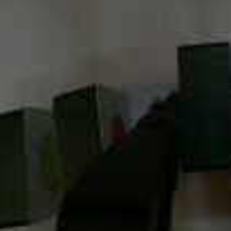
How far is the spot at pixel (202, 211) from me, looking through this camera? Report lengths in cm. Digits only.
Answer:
16
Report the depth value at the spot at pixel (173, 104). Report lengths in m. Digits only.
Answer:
0.13
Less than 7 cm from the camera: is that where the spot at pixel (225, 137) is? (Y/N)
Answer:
N
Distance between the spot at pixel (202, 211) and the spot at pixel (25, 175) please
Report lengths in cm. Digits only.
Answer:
8
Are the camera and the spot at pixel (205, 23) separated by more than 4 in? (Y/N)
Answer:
Y
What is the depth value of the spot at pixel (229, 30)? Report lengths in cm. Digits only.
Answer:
16
